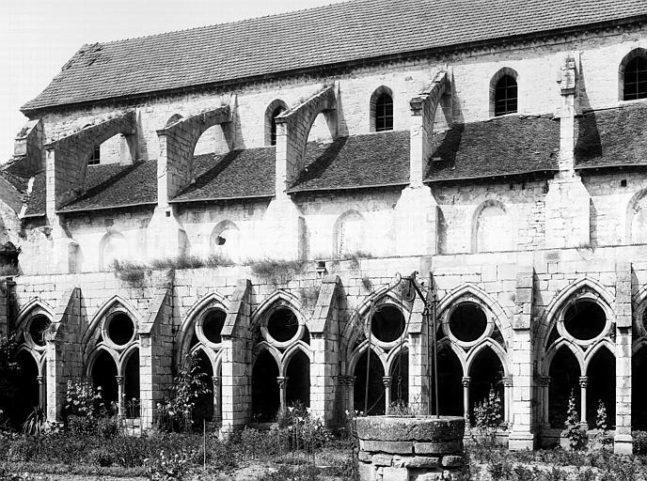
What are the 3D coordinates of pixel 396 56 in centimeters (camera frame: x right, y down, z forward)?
(235, -592, 3259)

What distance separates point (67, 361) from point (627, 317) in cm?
1410

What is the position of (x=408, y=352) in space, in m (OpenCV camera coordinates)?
(2.04, 2.69, 24.28)

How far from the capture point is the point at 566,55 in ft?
99.7

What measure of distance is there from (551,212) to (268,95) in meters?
11.6

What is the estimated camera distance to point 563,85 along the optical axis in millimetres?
27656

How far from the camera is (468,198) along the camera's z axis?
28.7 meters

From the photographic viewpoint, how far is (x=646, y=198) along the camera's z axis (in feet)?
88.3

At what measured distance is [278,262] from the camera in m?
25.0

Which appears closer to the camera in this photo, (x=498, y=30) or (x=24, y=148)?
(x=498, y=30)

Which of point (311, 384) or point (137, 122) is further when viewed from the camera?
point (137, 122)

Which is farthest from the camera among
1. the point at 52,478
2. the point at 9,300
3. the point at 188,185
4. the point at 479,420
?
the point at 188,185

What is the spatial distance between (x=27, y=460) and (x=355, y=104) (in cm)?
1671

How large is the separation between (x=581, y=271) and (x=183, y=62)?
20.2m

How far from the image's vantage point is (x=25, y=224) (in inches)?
1395

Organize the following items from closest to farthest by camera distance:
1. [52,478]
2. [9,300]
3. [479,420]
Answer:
1. [52,478]
2. [479,420]
3. [9,300]

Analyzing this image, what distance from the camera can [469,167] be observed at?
93.9 ft

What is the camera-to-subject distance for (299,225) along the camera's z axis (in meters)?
30.4

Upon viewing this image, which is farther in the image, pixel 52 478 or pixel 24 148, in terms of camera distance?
pixel 24 148

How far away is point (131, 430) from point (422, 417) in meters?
13.8

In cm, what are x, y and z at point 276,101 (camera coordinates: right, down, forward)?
(-159, -472, 3450)

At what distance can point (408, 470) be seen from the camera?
12328mm

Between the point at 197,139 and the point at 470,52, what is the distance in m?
9.36
